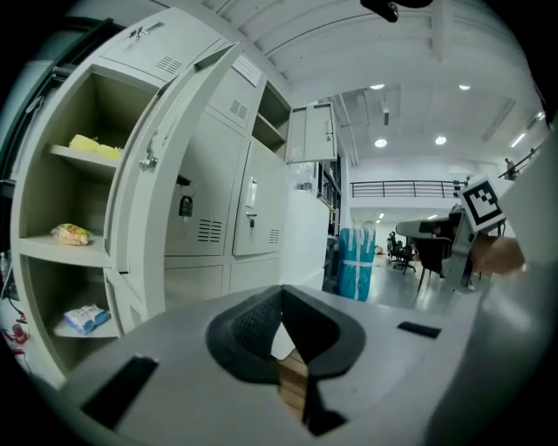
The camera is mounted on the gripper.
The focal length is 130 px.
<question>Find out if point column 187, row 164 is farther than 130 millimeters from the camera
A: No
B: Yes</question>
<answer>B</answer>
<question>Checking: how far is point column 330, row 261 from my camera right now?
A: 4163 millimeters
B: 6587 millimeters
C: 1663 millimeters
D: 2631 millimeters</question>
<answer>C</answer>
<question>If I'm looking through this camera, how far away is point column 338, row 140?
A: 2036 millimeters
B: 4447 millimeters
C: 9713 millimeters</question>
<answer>B</answer>
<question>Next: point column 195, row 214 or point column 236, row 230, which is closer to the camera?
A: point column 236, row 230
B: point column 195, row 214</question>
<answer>B</answer>
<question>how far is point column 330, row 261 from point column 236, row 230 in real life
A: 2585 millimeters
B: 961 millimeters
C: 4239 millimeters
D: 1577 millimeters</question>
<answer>D</answer>
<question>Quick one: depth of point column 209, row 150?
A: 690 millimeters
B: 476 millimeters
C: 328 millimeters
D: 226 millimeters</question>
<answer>C</answer>
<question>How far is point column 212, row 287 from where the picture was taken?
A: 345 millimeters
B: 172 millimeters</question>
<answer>A</answer>
